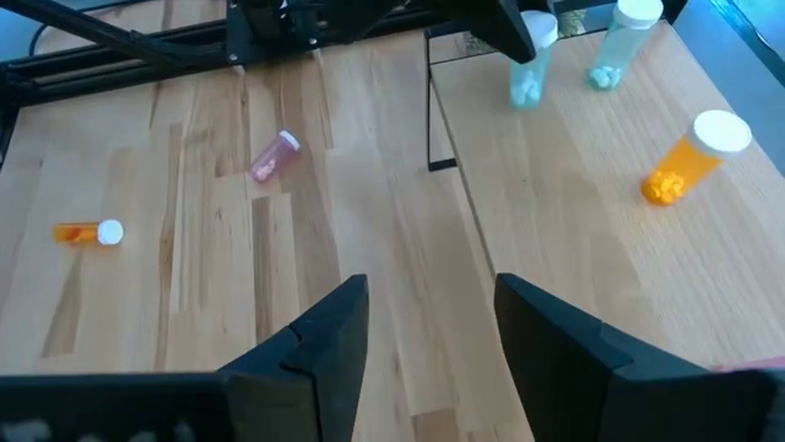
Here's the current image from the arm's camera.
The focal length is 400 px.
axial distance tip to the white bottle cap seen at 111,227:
29.7 centimetres.
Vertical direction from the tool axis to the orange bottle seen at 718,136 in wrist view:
Up.
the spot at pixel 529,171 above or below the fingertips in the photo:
Above.
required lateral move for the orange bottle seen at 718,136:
Right.
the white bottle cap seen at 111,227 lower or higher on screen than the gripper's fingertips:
Higher.
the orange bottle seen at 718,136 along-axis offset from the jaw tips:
10.4 centimetres.
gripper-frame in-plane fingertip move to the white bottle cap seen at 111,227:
Left by 32.2 centimetres, down by 9.9 centimetres.
